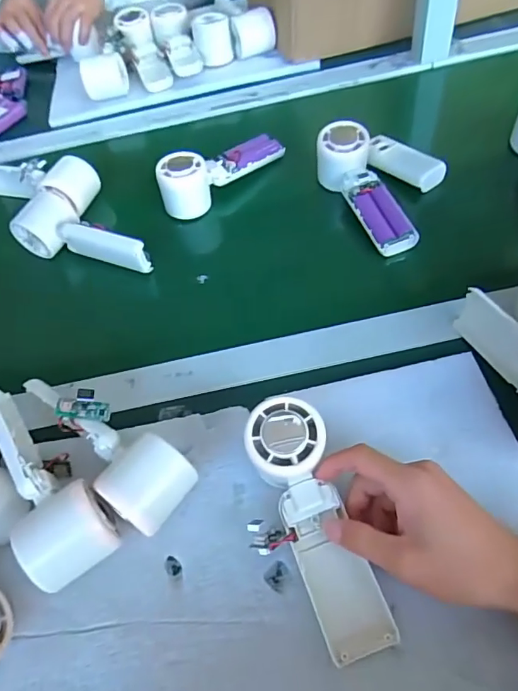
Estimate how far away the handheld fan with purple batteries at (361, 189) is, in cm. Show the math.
Endpoints: (327, 125), (393, 256)
Physical span ≈ 16.0 cm
Span in pixels = √((393 - 327)² + (256 - 125)²) = 147 px
Focal length ≈ 490 px
Distance = focal length · physical span / span in pixels = 490 · 16.0 / 147 = 53.3 cm
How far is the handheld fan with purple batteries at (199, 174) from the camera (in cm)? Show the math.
Endpoints: (156, 182), (285, 150)
Physical span ≈ 15.6 cm
Span in pixels = √((285 - 156)² + (182 - 150)²) = 133 px
Distance = focal length · physical span / span in pixels = 490 · 15.6 / 133 = 57.5 cm
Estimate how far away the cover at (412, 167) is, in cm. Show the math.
Endpoints: (368, 149), (442, 181)
Physical span ≈ 9.2 cm
Span in pixels = √((442 - 368)² + (181 - 149)²) = 81 px
Distance = focal length · physical span / span in pixels = 490 · 9.2 / 81 = 55.7 cm
